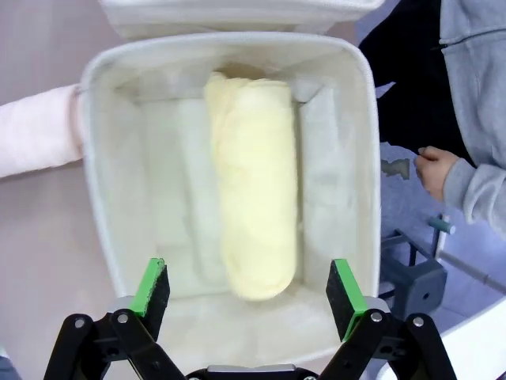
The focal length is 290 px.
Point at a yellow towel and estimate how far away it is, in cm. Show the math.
Pixel: (254, 191)
Endpoints: (218, 188), (297, 180)
Size in pixels = sqrt((297 - 218)^2 + (188 - 180)^2) = 79 px
Real size ≈ 7.1 cm
Depth = focal length * real size / size in pixels = 290 * 7.1 / 79 = 26.1 cm
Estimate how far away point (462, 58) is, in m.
0.286
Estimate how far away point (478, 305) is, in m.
1.689
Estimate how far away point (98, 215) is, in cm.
18.1
